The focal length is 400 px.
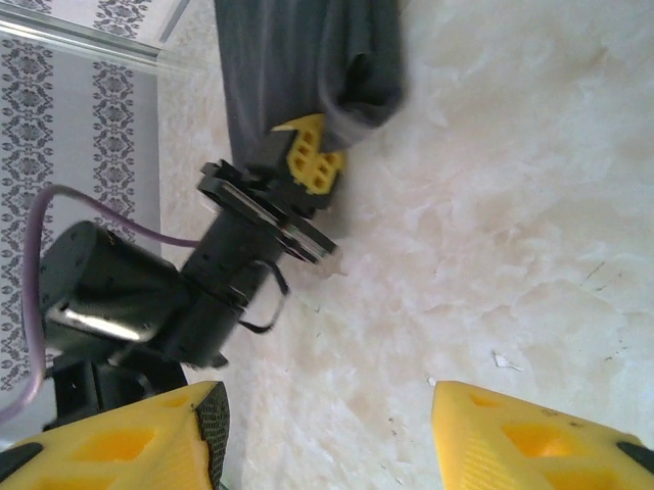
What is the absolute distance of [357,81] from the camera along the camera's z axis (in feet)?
0.867

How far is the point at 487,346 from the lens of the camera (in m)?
0.223

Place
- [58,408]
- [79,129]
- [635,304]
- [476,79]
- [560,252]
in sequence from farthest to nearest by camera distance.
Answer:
[79,129]
[58,408]
[476,79]
[560,252]
[635,304]

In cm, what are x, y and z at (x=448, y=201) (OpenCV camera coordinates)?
(7.3, -2.9, 24.4)

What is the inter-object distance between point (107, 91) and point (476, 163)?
2.567 feet

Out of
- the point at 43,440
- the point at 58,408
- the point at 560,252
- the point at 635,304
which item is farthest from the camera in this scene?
the point at 58,408

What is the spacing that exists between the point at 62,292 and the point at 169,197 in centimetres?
53.8

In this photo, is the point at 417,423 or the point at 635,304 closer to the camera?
the point at 635,304

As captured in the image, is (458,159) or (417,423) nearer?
(458,159)

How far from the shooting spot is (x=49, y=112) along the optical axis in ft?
2.318

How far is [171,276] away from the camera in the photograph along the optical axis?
0.244 meters

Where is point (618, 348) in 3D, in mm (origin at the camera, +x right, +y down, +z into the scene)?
(127, 43, 174)

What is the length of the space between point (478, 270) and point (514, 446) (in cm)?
17.6

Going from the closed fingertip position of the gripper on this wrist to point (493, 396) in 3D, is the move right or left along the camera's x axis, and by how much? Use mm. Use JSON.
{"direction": "right", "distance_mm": 33}

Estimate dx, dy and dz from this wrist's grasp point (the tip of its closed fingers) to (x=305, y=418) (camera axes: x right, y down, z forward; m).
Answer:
(-0.021, 0.119, 0.274)

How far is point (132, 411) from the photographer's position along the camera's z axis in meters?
0.075

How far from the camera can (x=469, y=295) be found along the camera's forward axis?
0.233m

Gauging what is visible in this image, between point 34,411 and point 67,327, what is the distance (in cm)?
8.5

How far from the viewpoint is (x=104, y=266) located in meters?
0.208

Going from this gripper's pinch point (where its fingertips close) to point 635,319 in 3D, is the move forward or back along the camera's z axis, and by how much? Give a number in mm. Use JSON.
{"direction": "forward", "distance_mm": 76}

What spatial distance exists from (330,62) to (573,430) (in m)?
0.246

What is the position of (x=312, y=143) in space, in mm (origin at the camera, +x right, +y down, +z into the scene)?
(-11, -75, 283)

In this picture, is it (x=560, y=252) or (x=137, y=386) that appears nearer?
(x=560, y=252)

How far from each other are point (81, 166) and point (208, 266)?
616 millimetres

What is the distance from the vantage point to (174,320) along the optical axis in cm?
25.2

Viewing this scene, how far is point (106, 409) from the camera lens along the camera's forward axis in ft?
0.808

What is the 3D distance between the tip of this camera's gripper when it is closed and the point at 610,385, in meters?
0.152
